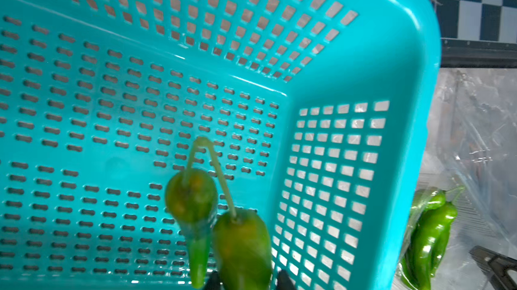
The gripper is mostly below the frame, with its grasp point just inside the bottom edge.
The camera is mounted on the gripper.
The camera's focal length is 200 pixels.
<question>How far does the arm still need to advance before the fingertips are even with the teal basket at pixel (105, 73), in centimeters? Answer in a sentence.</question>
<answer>Counting only the direction the gripper points, the teal basket at pixel (105, 73) is ahead of the jaw tips by 10.7cm.</answer>
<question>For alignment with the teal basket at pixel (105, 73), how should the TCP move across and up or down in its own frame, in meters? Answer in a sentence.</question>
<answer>To line the gripper up with the teal basket at pixel (105, 73) in its own frame, it should move 0.111m left and 0.077m up.</answer>
